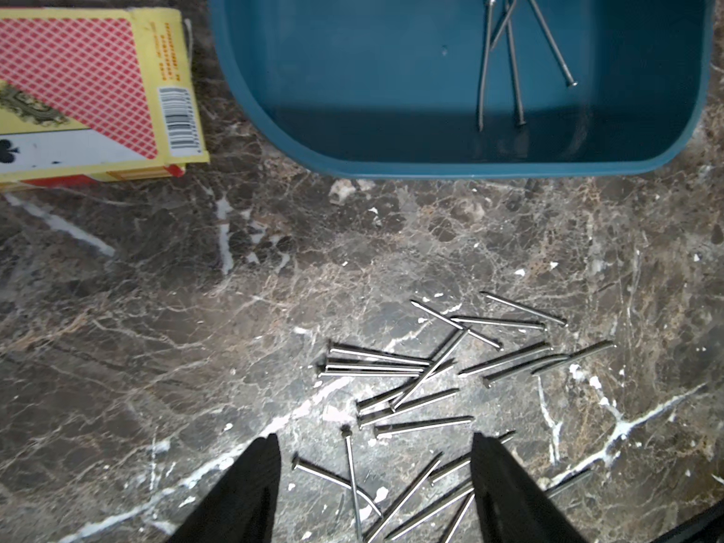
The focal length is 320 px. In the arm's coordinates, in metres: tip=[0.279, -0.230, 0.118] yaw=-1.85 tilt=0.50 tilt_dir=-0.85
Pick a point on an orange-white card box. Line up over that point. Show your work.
Orange-white card box: at (58, 91)
Where the gripper would land: (331, 353)
Gap right in the picture ≈ -0.119 m
Gap up in the picture ≈ 0.123 m
Picture right, in the arm's axes = (cos(yaw), sin(yaw)) = (cos(-1.85), sin(-1.85)) = (-0.276, -0.961)
Picture up, in the arm's axes = (-sin(yaw), cos(yaw)) = (0.961, -0.276)
Move = gap right × picture right + gap up × picture up = -0.119 × (-0.276, -0.961) + 0.123 × (0.961, -0.276) = (0.151, 0.080) m
New position = tip + move = (0.279, -0.230) + (0.151, 0.080) = (0.430, -0.150) m
Length of the move = √(0.151² + 0.080²) = 0.171 m
Lined up before moving (within 0.02 m)? 0.171 ≥ 0.02, so no
